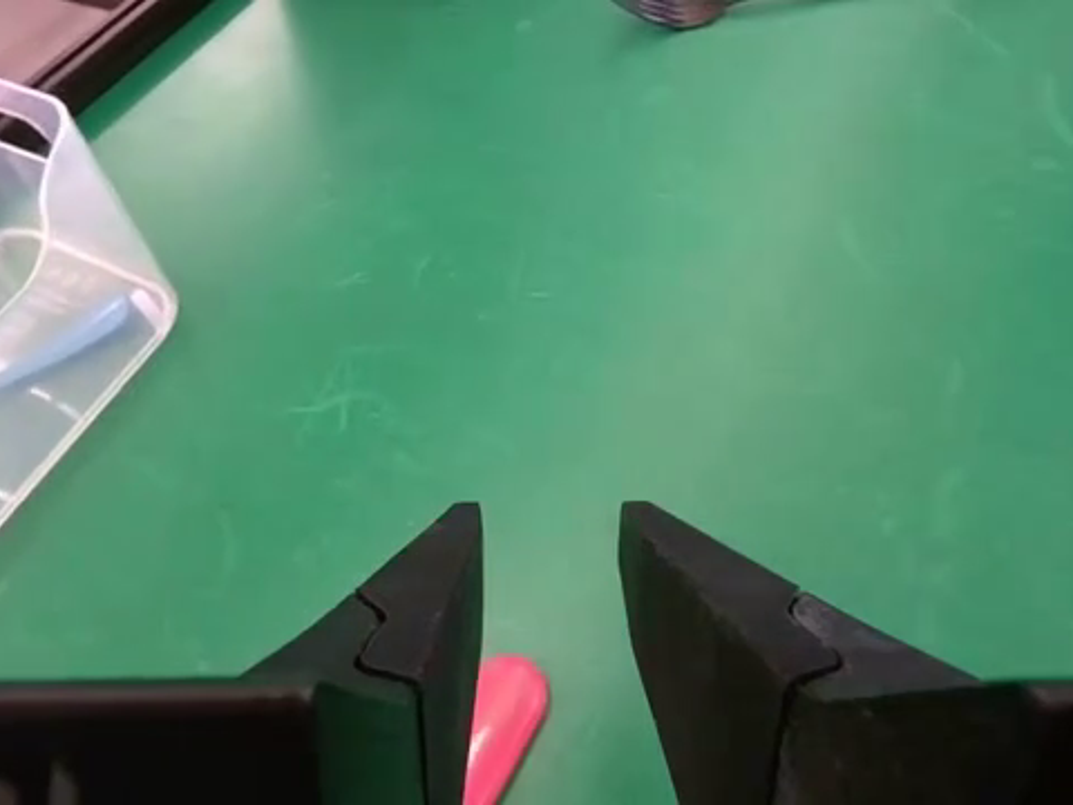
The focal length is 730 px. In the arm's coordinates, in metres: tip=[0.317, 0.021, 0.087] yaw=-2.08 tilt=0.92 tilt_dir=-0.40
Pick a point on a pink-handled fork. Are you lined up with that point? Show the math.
Pink-handled fork: pixel (506, 721)
Where the gripper would land, going straight down: (578, 674)
Error right in the image: about -0.019 m
Error up in the image: about -0.012 m
Image right, in the arm's axes = (cos(yaw), sin(yaw)) = (cos(-2.08), sin(-2.08)) = (-0.487, -0.873)
Image up, in the arm's axes = (-sin(yaw), cos(yaw)) = (0.873, -0.487)
Move = error right * image right + error up * image up = -0.019 * (-0.487, -0.873) + (-0.012) * (0.873, -0.487) = (-0.001, 0.022) m
Goal = tip + move = (0.317, 0.021) + (-0.001, 0.022) = (0.316, 0.043) m
Distance to move = sqrt((-0.001)^2 + 0.022^2) = 0.022 m
Lined up (within 0.02 m)? 0.022 >= 0.02, so no
